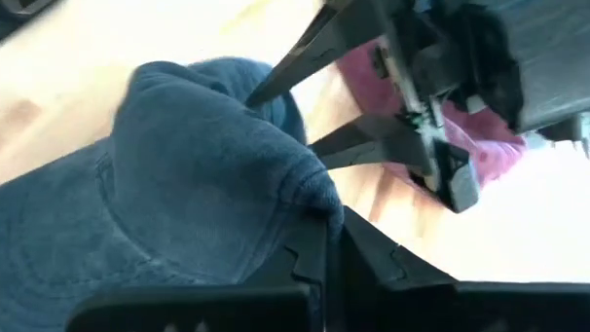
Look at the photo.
[request] I want to know how far the spot at (12, 284) is from the camera.
[reply] roughly 7.0 inches
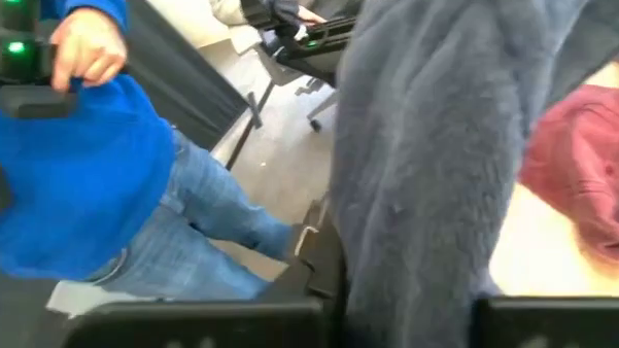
[request] I want to know how far the spot at (404, 190) is from the camera.
[reply] roughly 2.5 inches
